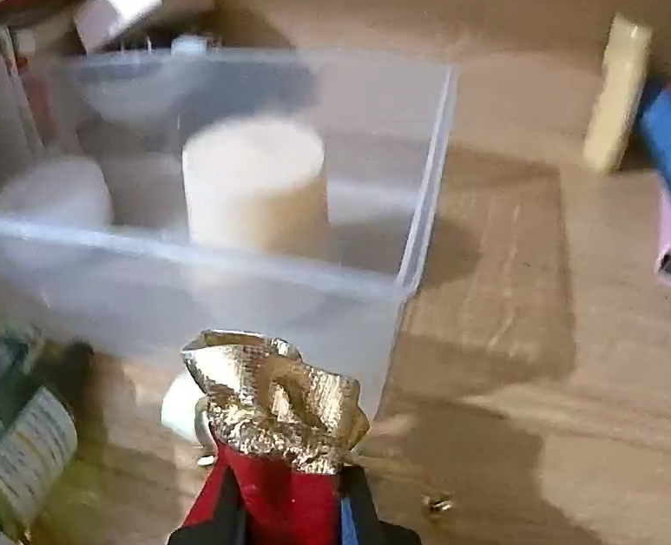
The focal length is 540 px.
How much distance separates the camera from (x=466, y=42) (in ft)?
1.120

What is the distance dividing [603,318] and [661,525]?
0.101m

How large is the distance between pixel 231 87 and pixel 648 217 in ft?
0.838

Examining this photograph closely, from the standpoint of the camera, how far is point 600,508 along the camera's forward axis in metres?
0.162

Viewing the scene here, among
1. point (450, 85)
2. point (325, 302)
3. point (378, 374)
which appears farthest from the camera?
point (450, 85)

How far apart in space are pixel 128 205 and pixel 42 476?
0.610ft

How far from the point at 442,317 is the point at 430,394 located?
4.1 centimetres

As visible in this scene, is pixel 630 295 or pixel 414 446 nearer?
pixel 414 446

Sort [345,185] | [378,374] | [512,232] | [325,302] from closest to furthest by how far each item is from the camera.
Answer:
[325,302], [378,374], [512,232], [345,185]

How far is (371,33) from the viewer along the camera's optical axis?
354mm

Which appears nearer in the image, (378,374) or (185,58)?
(378,374)

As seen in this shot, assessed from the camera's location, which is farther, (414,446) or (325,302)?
(414,446)

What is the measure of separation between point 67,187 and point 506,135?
0.911 ft

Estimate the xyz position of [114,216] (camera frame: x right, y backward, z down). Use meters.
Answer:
(-0.125, -0.288, -0.035)

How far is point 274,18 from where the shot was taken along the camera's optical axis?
36.2 centimetres

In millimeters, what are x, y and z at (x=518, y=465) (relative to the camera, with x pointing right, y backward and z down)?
(67, -176, 67)

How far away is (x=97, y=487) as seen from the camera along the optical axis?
16.8 centimetres

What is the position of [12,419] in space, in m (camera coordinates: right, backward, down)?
(-0.103, -0.145, 0.044)

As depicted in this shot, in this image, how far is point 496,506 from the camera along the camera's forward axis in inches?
6.49

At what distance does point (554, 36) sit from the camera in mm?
319

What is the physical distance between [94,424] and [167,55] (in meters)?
0.203

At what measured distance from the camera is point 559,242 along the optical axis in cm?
26.8

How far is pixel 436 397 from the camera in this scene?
7.80 inches
